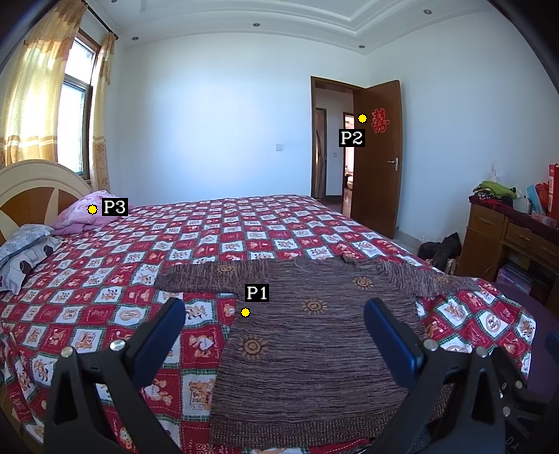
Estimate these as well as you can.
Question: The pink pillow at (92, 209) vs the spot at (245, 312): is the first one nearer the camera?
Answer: No

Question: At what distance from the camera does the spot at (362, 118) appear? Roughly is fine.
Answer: Roughly 2.5 m

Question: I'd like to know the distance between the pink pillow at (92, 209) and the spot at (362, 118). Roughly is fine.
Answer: Roughly 3.3 m

